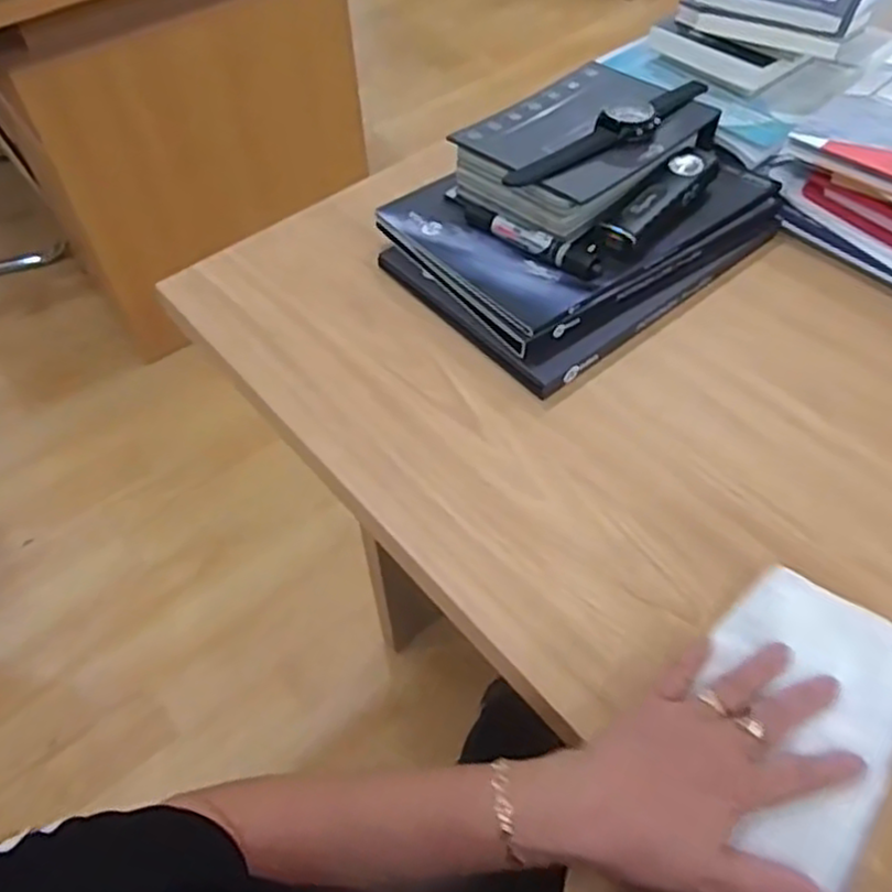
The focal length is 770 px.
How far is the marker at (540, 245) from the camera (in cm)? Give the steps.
Edges: (468, 223), (601, 259)
Actual size across the view ≈ 11.3 cm
Apparent size = √((601 − 468)² + (259 − 223)²) = 138 px
Depth = focal length × actual size / apparent size = 770 × 11.3 / 138 = 63.1 cm
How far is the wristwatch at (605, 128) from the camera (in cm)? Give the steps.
Edges: (503, 176), (706, 89)
Actual size across the view ≈ 18.6 cm
Apparent size = √((706 − 503)² + (176 − 89)²) = 221 px
Depth = focal length × actual size / apparent size = 770 × 18.6 / 221 = 64.8 cm
